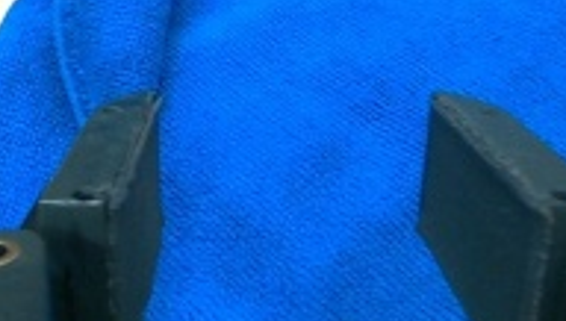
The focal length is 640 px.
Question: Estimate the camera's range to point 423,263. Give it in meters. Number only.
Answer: 0.163

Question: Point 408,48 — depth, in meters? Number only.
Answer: 0.197

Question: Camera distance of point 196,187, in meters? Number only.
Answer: 0.177

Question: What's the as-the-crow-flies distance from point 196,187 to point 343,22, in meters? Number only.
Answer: 0.073

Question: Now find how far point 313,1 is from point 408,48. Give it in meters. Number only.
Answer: 0.036

